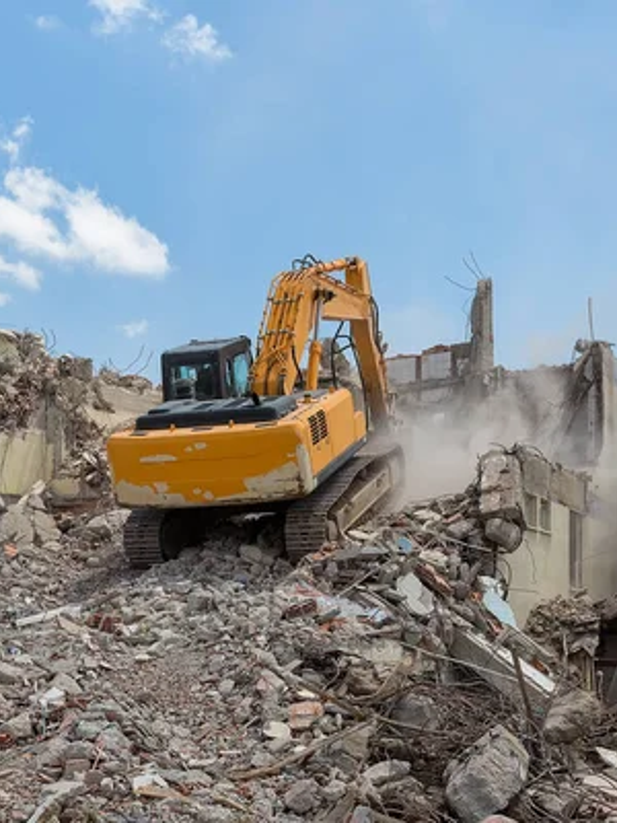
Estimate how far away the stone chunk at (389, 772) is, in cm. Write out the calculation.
Edge pixels: (364, 778), (410, 763)
Actual size ≈ 24.5 cm
Size in pixels = sqrt((410 - 364)^2 + (778 - 763)^2) = 48 px
Focal length ≈ 1090 px
Depth = focal length * actual size / size in pixels = 1090 * 24.5 / 48 = 556.4 cm
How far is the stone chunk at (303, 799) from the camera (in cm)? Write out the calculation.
Edge pixels: (282, 797), (319, 797)
Actual size ≈ 18.4 cm
Size in pixels = 319 - 282 = 37 px
Depth = focal length * actual size / size in pixels = 1090 * 18.4 / 37 = 542.1 cm
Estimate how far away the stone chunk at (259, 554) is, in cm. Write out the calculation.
Edge pixels: (238, 550), (276, 560)
Actual size ≈ 33.8 cm
Size in pixels = sqrt((276 - 238)^2 + (560 - 550)^2) = 39 px
Depth = focal length * actual size / size in pixels = 1090 * 33.8 / 39 = 944.7 cm
